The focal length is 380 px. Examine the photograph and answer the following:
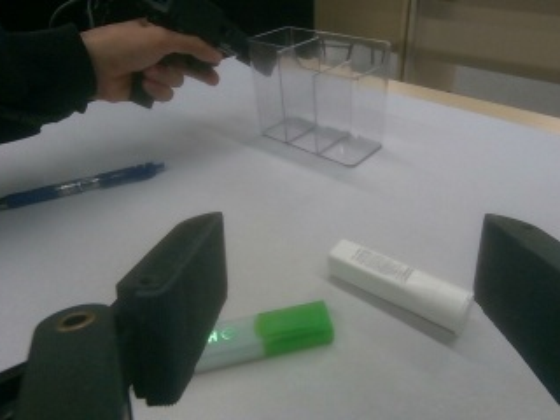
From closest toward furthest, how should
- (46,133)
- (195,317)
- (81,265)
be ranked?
(195,317), (81,265), (46,133)

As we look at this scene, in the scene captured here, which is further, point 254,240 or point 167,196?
point 167,196

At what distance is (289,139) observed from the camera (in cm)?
39.9

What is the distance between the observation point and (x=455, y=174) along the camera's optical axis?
0.34 metres

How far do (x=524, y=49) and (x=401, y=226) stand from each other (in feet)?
5.03

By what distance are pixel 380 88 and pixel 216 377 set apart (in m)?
0.27

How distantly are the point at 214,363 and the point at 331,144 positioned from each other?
22.7cm

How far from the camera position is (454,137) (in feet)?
1.28

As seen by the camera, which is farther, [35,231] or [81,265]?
[35,231]

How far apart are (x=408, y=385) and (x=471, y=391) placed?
3.1 cm

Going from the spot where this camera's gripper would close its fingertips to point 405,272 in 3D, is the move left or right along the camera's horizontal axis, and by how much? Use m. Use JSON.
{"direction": "right", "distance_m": 0.054}

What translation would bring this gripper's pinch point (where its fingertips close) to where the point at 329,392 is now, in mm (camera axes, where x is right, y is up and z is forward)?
(6, -86, 80)

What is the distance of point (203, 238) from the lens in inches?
3.28

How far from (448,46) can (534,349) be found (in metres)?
1.80

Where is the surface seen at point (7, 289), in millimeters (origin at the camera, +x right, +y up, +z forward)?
(-182, -54, 273)

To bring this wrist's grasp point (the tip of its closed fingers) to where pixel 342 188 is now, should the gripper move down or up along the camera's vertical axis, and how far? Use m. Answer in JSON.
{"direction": "up", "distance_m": 0.026}

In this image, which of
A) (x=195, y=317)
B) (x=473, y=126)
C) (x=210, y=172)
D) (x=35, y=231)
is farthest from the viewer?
(x=473, y=126)

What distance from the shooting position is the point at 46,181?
1.258ft

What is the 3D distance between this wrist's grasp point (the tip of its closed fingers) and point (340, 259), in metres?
0.13

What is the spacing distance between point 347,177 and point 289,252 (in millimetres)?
109

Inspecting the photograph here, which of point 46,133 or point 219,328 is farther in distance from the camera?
point 46,133

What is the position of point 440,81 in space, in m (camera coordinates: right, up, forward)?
(0.735, 0.591, 1.680)

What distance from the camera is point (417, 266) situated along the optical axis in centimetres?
25.2

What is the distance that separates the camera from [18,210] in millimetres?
348

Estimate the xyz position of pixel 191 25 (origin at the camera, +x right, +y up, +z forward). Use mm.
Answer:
(-76, 160, 338)

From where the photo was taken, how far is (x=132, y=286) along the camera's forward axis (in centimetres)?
6.6

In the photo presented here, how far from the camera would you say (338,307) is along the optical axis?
0.763 feet
